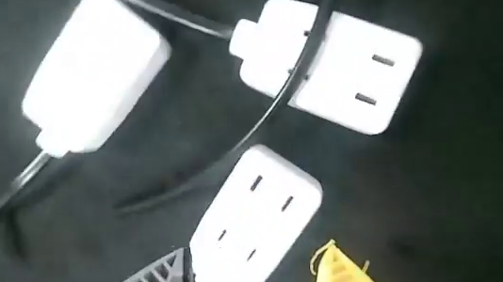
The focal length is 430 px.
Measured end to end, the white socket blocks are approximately 2.3 inches.
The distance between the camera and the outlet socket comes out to 5.6 inches.
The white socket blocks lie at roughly 5.7 inches from the camera.
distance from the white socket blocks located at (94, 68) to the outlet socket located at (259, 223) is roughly 3.0 inches
